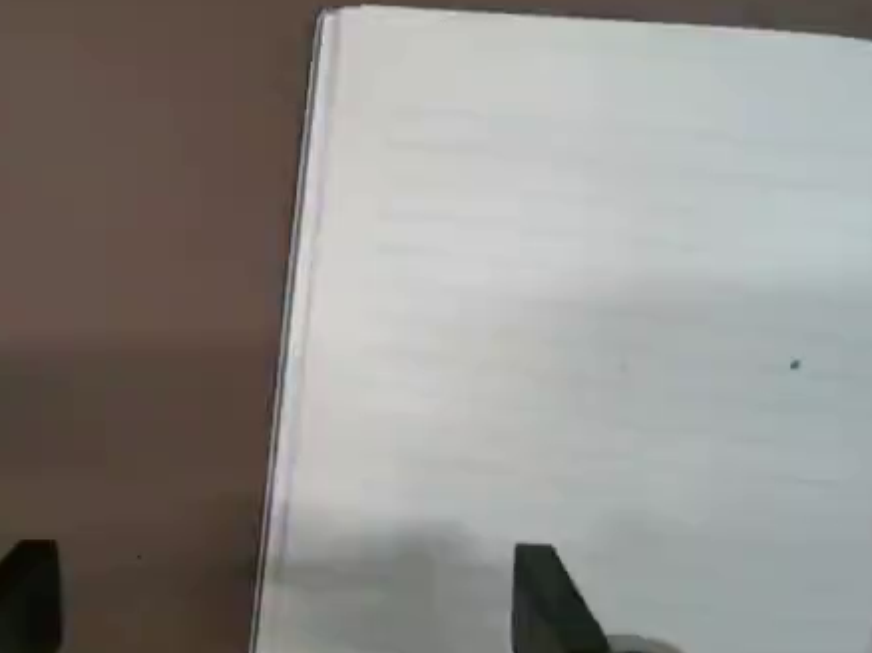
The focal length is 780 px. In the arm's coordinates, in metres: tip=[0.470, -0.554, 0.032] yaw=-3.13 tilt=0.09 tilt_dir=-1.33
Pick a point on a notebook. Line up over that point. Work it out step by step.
Notebook: pixel (628, 277)
Where the gripper would land: (303, 506)
Offset right in the picture ≈ 0.075 m
Offset up in the picture ≈ 0.055 m
Picture right, in the arm's axes = (cos(yaw), sin(yaw)) = (cos(-3.13), sin(-3.13)) = (-1.000, -0.012)
Picture up, in the arm's axes = (-sin(yaw), cos(yaw)) = (0.012, -1.000)
Move = offset right * picture right + offset up * picture up = 0.075 * (-1.000, -0.012) + 0.055 * (0.012, -1.000) = (-0.074, -0.056) m
Target = tip + move = (0.470, -0.554) + (-0.074, -0.056) = (0.396, -0.610) m
Distance to move = sqrt((-0.074)^2 + (-0.056)^2) = 0.093 m
Already lined up (within 0.02 m)? 0.093 >= 0.02, so no
